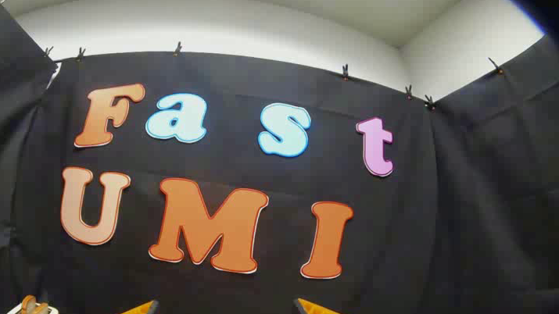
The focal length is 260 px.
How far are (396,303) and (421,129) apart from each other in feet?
2.90

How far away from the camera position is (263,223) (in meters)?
0.81

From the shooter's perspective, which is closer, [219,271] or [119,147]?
[219,271]

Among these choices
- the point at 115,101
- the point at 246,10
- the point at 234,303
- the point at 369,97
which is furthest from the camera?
the point at 246,10

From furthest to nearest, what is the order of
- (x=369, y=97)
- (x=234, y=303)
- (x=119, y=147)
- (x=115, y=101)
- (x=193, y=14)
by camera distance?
(x=193, y=14) > (x=369, y=97) > (x=115, y=101) > (x=119, y=147) > (x=234, y=303)

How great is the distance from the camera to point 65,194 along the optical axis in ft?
2.34

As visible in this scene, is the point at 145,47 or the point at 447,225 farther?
the point at 145,47

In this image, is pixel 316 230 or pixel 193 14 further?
pixel 193 14

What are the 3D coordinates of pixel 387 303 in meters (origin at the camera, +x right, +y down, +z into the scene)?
(0.467, 0.621, 0.793)

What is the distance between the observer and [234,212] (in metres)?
0.80

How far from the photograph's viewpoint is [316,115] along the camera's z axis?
1.00 metres

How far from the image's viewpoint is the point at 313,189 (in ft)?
2.90

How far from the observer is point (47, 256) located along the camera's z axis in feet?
2.02

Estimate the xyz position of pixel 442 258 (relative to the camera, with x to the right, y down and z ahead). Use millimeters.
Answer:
(749, 449, 872)

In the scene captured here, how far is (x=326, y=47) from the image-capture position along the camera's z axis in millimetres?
1525

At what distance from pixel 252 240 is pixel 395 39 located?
7.247 ft

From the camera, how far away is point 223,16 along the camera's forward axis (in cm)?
140.0

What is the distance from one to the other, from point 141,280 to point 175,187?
39.3 centimetres

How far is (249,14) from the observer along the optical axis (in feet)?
4.82

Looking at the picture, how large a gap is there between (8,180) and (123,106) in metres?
0.64

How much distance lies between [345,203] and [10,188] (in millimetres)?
1372

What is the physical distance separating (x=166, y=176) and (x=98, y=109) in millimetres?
480

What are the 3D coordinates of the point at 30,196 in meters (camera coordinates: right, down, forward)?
(-1.013, 0.133, 0.671)
